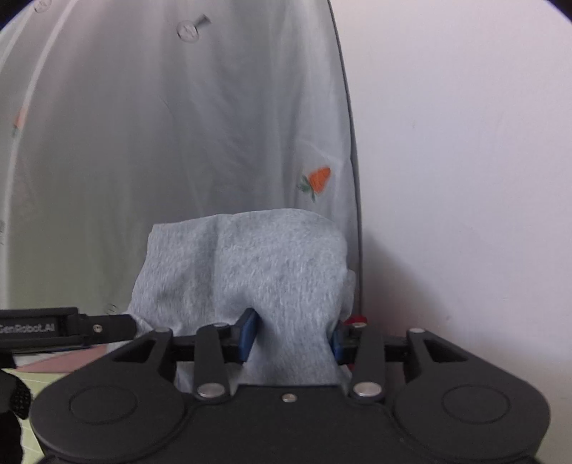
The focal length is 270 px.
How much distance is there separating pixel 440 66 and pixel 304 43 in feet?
0.642

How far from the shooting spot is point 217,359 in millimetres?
69

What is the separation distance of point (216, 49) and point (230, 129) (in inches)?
4.60

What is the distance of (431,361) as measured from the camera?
64 millimetres

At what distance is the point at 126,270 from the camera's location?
15.27 inches

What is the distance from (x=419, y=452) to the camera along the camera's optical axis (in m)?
0.035

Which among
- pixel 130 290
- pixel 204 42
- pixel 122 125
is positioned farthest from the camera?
pixel 130 290

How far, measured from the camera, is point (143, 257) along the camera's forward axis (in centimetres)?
38.5

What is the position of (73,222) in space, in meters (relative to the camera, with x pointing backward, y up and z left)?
(-0.326, 0.041, 0.355)

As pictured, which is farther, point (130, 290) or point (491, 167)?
point (130, 290)

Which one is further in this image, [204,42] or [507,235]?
[204,42]

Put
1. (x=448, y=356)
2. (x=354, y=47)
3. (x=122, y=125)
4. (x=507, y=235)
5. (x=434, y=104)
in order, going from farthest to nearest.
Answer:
1. (x=122, y=125)
2. (x=354, y=47)
3. (x=434, y=104)
4. (x=507, y=235)
5. (x=448, y=356)

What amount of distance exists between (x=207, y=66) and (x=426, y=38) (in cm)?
27.3

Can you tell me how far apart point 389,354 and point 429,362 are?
0.023 meters

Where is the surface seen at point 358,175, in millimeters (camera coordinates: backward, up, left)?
(-276, 78, -72)

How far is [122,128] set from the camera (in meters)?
0.286

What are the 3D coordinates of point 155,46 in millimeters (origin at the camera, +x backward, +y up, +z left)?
(-244, 267, 180)

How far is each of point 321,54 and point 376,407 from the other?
30.7cm

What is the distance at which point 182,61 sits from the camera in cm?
26.4

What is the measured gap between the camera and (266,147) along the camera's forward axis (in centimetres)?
33.1

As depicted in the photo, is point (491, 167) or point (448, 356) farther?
point (491, 167)

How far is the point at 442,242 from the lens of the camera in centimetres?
15.9

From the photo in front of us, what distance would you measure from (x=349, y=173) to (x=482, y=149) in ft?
0.584
